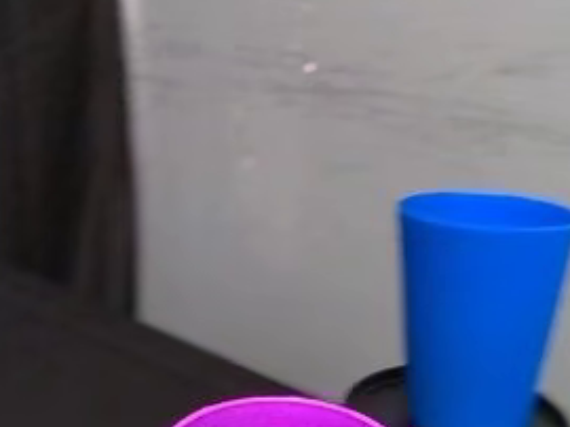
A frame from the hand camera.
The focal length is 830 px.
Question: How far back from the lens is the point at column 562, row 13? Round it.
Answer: The depth is 0.68 m.

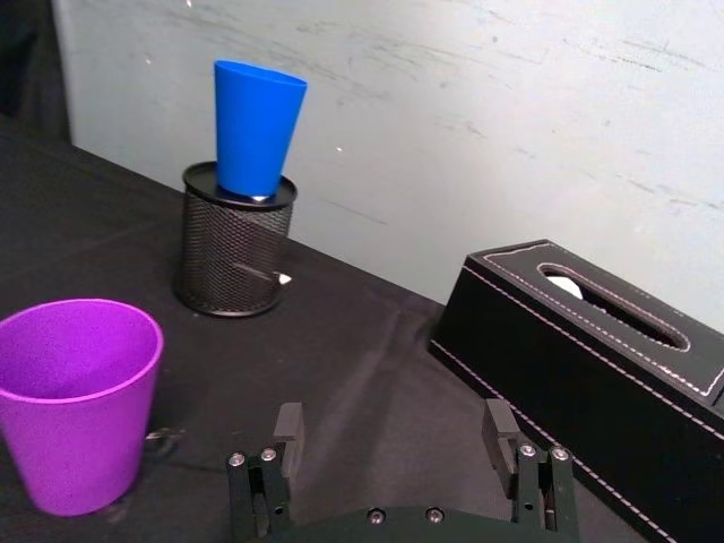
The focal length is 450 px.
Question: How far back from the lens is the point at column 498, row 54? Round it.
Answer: The depth is 0.58 m.

